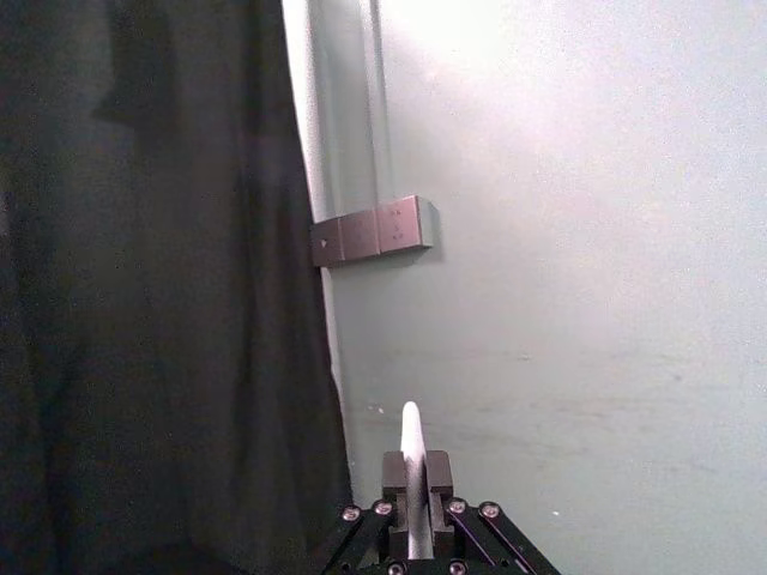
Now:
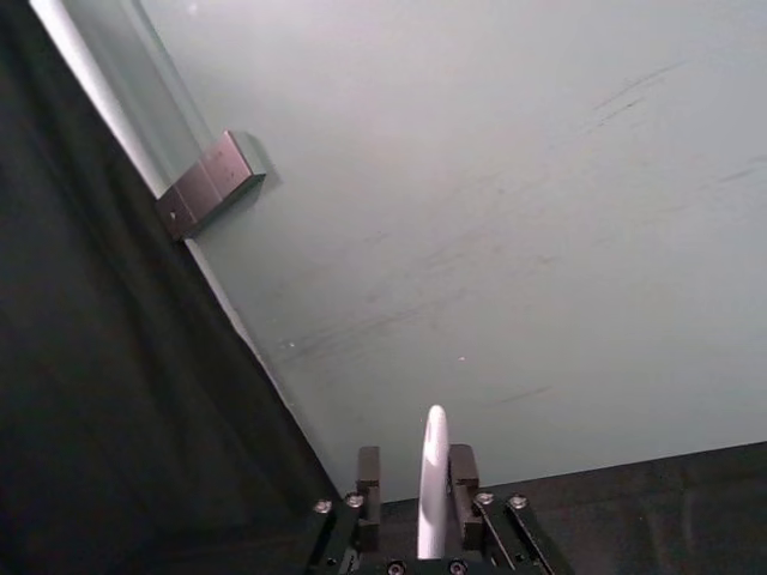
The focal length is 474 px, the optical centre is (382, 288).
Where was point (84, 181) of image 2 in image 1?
[260, 183]
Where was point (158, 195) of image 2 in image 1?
[317, 220]
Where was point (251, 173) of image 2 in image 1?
[420, 242]
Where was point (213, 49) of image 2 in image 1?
[433, 118]
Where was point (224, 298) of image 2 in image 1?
[334, 336]
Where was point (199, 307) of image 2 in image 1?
[309, 336]
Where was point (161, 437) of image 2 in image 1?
[226, 446]
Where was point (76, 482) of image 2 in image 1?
[140, 458]
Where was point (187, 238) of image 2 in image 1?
[324, 267]
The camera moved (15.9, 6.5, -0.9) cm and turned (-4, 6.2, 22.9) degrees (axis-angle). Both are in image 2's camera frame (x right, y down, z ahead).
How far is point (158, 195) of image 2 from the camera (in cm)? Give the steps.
In image 1: (317, 220)
Lens distortion: small
Without the rotation = (317, 220) rotated by (4, -6.2, -22.9) degrees = (235, 227)
Shift in x = 235 - 158 = 77 px
Pixels from centre = 235 - 382 = -147 px
Depth = (focal length * move right - pixels from centre * move ahead) / shift = (474 * 15.9 - (-147) * (-0.9)) / 77 = (7536.6 - 132.3) / 77 = 7404.3 / 77 = 96.2 cm
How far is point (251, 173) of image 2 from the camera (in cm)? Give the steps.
In image 1: (420, 242)
Lens distortion: small
Without the rotation = (420, 242) rotated by (4, -6.2, -22.9) degrees = (342, 208)
Shift in x = 342 - 251 = 91 px
Pixels from centre = 342 - 382 = -40 px
Depth = (focal length * move right - pixels from centre * move ahead) / shift = (474 * 15.9 - (-40) * (-0.9)) / 91 = (7536.6 - 36) / 91 = 7500.6 / 91 = 82.4 cm
